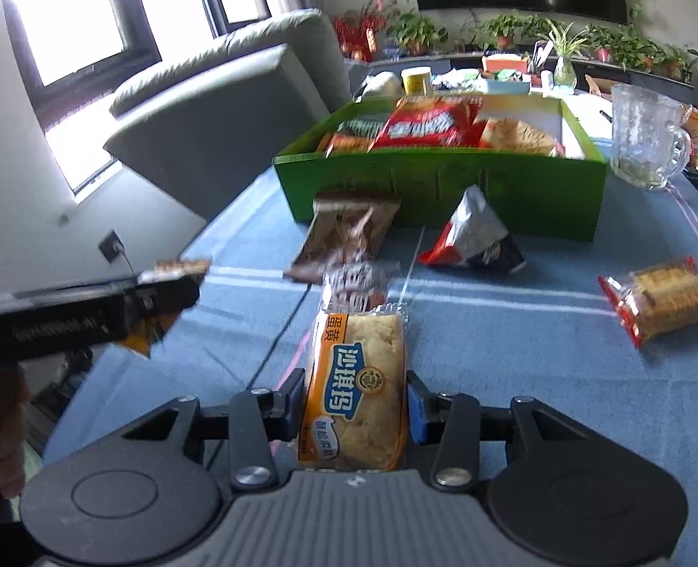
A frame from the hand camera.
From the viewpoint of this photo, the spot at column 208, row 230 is 36.8 centimeters away.
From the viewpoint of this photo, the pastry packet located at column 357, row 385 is 11.9 centimeters away.
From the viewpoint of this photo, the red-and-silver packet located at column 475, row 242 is 21.0 centimeters away.
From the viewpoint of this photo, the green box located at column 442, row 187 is 24.3 centimeters away.
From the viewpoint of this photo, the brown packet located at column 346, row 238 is 25.5 centimeters away.
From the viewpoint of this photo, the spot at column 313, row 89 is 56.2 centimeters away.
